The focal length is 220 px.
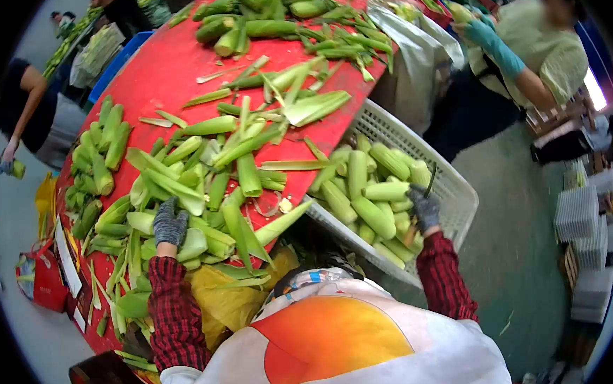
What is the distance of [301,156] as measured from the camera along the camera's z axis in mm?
561

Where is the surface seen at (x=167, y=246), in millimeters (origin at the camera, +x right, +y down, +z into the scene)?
(-285, 110, 365)

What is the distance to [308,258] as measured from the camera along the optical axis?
1.233 metres

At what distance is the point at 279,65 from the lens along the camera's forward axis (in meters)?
0.646

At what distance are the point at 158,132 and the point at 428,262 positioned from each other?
2.858 ft

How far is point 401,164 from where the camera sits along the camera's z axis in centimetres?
73.6

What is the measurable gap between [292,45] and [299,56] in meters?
0.059

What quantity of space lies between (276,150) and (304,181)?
4.61 inches

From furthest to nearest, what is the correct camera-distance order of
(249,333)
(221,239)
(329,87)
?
(329,87), (221,239), (249,333)

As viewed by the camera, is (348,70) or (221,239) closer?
(221,239)

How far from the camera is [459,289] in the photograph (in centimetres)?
31.0

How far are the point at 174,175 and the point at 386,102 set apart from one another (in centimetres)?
105.0

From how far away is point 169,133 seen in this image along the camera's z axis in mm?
591

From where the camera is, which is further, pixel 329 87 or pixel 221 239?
pixel 329 87

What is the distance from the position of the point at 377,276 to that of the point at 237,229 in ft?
3.742

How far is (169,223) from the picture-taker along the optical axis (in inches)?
15.02

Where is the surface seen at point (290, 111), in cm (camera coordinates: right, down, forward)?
(-4.4, -22.0, 56.2)

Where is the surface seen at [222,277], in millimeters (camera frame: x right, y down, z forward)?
(-203, 204, 466)

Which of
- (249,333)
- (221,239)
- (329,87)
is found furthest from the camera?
(329,87)

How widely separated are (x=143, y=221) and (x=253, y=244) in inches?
14.76

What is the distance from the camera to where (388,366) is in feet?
0.485

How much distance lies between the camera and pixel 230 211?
0.454 meters

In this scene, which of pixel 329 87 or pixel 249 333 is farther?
pixel 329 87
